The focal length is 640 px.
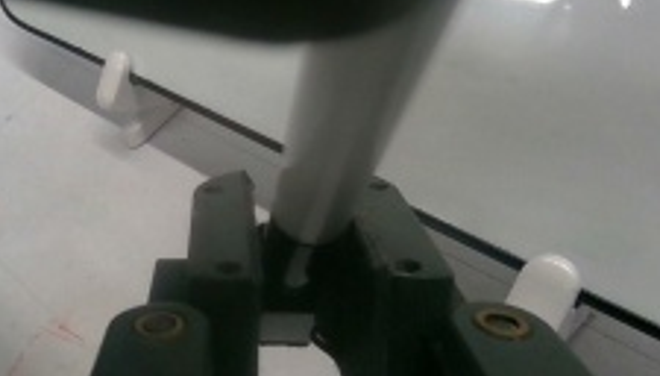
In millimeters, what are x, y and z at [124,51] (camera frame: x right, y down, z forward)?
(-79, -53, 237)

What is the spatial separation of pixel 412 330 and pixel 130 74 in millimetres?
190

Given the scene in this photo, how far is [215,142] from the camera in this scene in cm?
24.8

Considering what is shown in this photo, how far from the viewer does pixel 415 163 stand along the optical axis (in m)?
0.173

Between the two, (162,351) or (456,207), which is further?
(456,207)

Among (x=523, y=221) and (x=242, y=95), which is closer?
(x=523, y=221)

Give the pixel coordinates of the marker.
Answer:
(353, 113)

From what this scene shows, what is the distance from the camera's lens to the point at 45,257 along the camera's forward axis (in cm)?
23.1

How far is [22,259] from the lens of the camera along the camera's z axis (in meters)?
0.232

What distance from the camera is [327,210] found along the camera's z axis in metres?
0.083

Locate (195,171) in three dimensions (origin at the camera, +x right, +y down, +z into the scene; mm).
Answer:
(-52, -6, 242)

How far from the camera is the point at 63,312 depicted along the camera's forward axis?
0.702ft

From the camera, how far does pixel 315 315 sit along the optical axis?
0.096 metres

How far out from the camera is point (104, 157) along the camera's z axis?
0.257m

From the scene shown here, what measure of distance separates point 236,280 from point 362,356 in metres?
0.020

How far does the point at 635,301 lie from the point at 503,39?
66 mm

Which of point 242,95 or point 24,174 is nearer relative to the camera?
point 242,95

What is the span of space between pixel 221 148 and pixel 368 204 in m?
0.162
